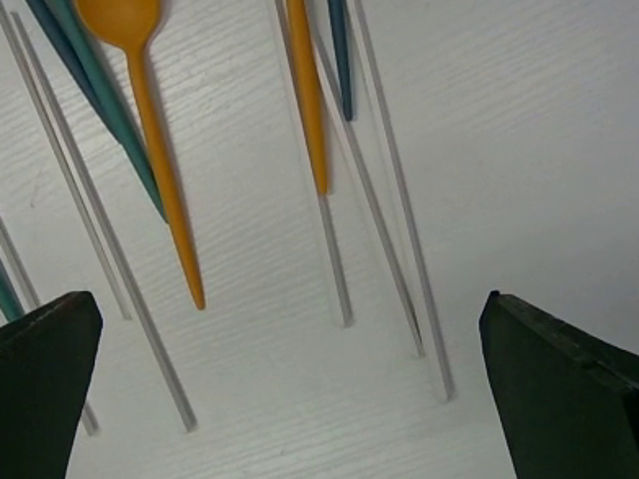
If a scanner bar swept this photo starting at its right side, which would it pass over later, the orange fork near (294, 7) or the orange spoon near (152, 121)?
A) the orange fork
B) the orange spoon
B) the orange spoon
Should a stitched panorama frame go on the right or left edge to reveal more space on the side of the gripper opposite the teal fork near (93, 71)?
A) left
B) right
B) right
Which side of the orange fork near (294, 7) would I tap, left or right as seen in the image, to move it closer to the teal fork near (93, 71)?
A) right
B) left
A) right
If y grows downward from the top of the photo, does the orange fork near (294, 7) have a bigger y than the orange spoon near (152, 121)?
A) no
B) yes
A) no
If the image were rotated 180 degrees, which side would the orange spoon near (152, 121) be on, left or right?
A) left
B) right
B) right
